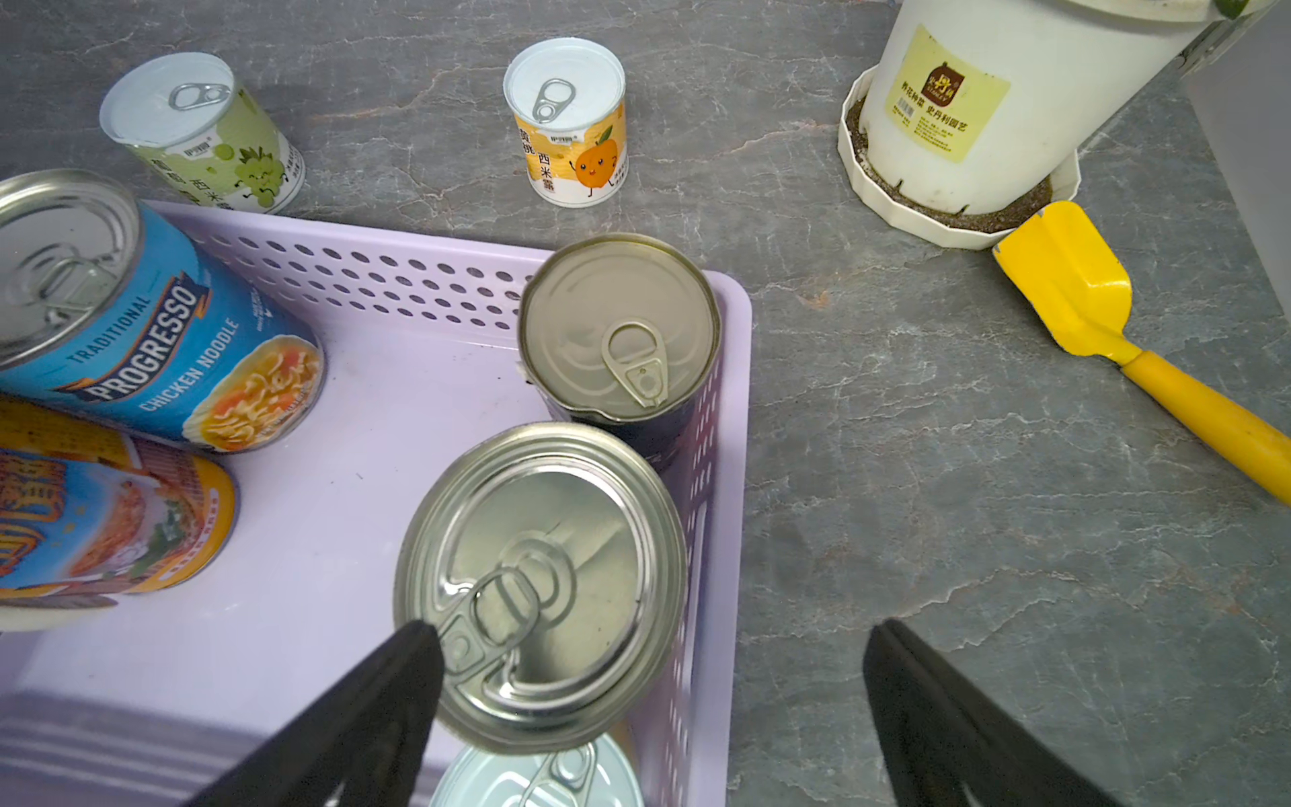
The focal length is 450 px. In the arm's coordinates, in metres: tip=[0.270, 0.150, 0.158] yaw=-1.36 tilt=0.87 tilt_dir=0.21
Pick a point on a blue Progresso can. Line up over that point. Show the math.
Blue Progresso can: at (141, 340)
Going straight down, the gripper lands at: (650, 638)
Offset right in the picture ~ -0.205 m
Offset up in the picture ~ 0.096 m
Picture right, in the arm's axes = (cos(yaw), sin(yaw)) = (cos(-1.36), sin(-1.36)) = (0.209, -0.978)
Picture up, in the arm's axes = (-sin(yaw), cos(yaw)) = (0.978, 0.209)
Move = offset right * picture right + offset up * picture up = -0.205 * (0.209, -0.978) + 0.096 * (0.978, 0.209) = (0.051, 0.221) m
Target = tip + move = (0.270, 0.150) + (0.051, 0.221) = (0.321, 0.371) m
Length of the move = sqrt(0.051**2 + 0.221**2) = 0.227 m
Lined up before moving (within 0.02 m)? 0.227 >= 0.02, so no
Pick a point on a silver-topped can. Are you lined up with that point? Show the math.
Silver-topped can: at (544, 550)
Going straight down, the gripper lands at: (650, 638)
Offset right in the picture ~ -0.032 m
Offset up in the picture ~ 0.022 m
Picture right, in the arm's axes = (cos(yaw), sin(yaw)) = (cos(-1.36), sin(-1.36)) = (0.209, -0.978)
Picture up, in the arm's axes = (-sin(yaw), cos(yaw)) = (0.978, 0.209)
Move = offset right * picture right + offset up * picture up = -0.032 * (0.209, -0.978) + 0.022 * (0.978, 0.209) = (0.015, 0.036) m
Target = tip + move = (0.270, 0.150) + (0.015, 0.036) = (0.285, 0.186) m
Length of the move = sqrt(0.015**2 + 0.036**2) = 0.039 m
Lined up (within 0.02 m)? 0.039 >= 0.02, so no
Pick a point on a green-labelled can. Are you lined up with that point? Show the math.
Green-labelled can: at (181, 113)
Going straight down, the gripper lands at: (650, 638)
Offset right in the picture ~ -0.281 m
Offset up in the picture ~ 0.253 m
Picture right, in the arm's axes = (cos(yaw), sin(yaw)) = (cos(-1.36), sin(-1.36)) = (0.209, -0.978)
Picture up, in the arm's axes = (-sin(yaw), cos(yaw)) = (0.978, 0.209)
Move = offset right * picture right + offset up * picture up = -0.281 * (0.209, -0.978) + 0.253 * (0.978, 0.209) = (0.189, 0.328) m
Target = tip + move = (0.270, 0.150) + (0.189, 0.328) = (0.459, 0.478) m
Length of the move = sqrt(0.189**2 + 0.328**2) = 0.379 m
Lined up (within 0.02 m)? 0.379 >= 0.02, so no
